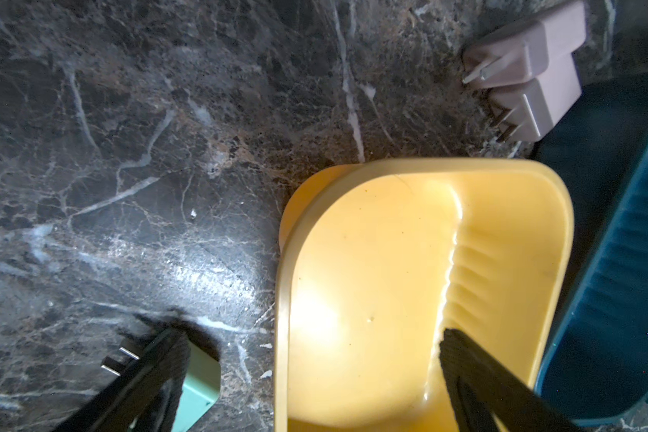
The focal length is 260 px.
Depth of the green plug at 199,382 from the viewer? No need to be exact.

About 15 centimeters.

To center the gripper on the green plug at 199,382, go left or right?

Pretty sure it's left.

